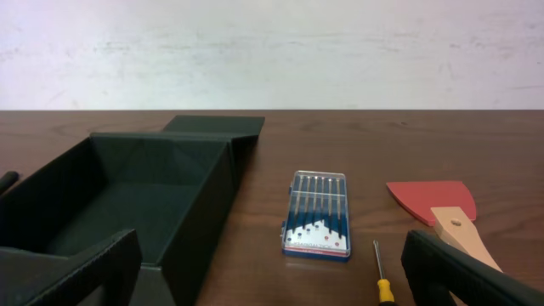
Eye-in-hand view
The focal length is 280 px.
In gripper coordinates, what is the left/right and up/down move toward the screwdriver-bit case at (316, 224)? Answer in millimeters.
52mm to the right / 134mm down
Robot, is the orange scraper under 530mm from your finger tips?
Yes
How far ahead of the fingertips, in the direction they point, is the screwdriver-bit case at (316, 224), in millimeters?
179mm
